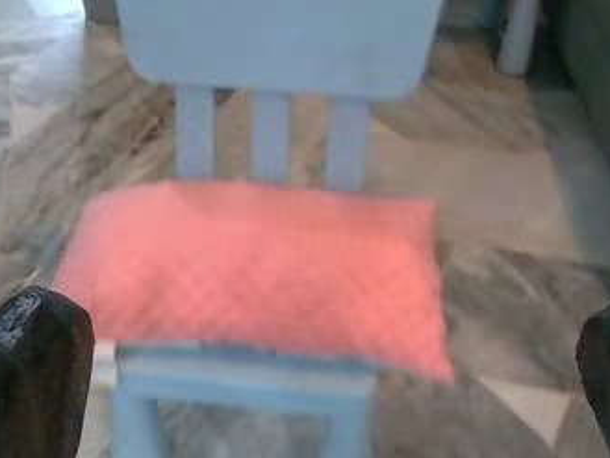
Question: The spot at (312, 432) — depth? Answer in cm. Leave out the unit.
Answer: 106.3

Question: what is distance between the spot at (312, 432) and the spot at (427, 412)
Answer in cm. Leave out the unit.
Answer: 17.4

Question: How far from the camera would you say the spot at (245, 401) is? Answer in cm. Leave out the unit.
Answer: 78.0

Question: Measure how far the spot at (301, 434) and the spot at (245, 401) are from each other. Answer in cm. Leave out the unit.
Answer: 30.7

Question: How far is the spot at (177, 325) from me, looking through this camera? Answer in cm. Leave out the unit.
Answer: 75.6

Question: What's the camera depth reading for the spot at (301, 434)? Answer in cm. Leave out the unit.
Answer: 106.0

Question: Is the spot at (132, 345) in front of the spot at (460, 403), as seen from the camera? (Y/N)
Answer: Y

